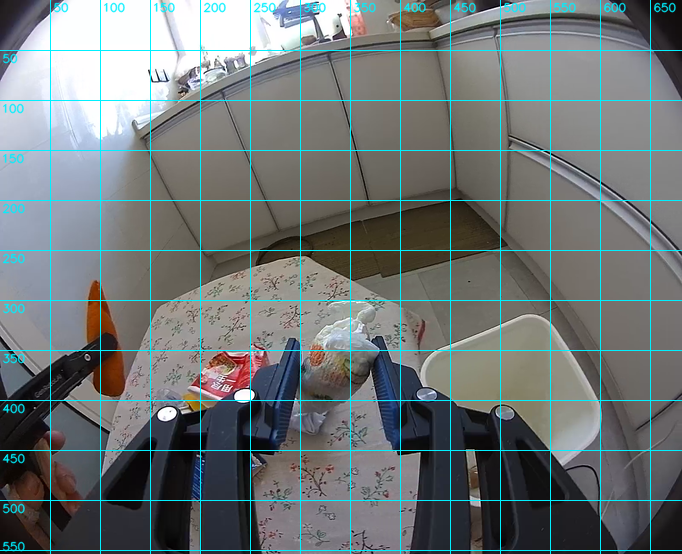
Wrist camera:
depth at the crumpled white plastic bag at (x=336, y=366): 4.4 inches.
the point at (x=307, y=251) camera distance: 42.8 inches.
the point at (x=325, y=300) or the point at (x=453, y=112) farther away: The point at (x=453, y=112).
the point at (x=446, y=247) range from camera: 34.9 inches.
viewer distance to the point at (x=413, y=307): 29.3 inches.
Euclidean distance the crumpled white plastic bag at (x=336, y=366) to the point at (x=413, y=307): 26.5 inches.
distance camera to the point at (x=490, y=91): 19.7 inches.
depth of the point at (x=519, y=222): 24.8 inches.
